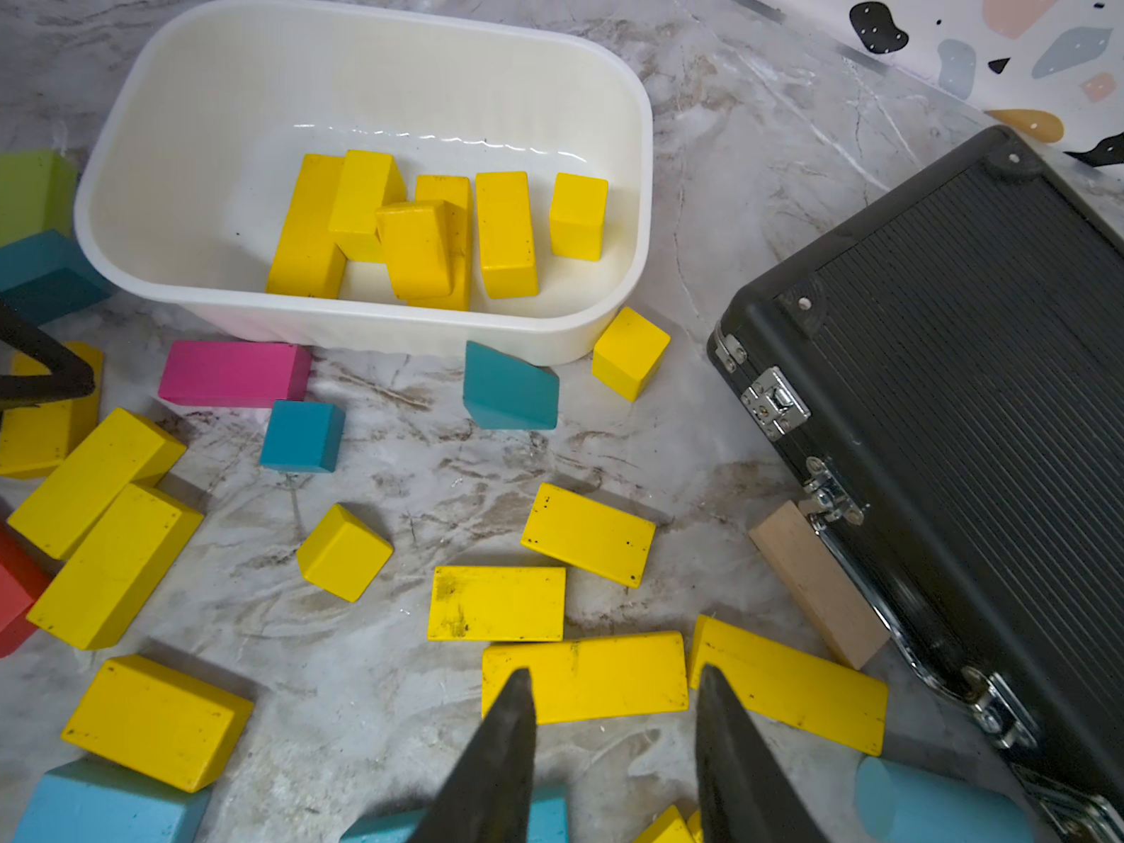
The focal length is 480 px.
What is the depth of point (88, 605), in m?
0.20
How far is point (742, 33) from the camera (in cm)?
35.3
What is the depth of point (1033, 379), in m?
0.22
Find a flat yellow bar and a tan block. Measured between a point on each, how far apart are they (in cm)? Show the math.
Flat yellow bar: pixel (586, 674), depth: about 21.2 cm
Tan block: pixel (815, 581), depth: about 23.3 cm
Difference across the image: about 11.5 cm
Depth difference = 23.3 - 21.2 = 2.1 cm
Total distance = sqrt(difference across the image^2 + depth difference^2) = sqrt(11.5^2 + 2.1^2) = 11.7 cm
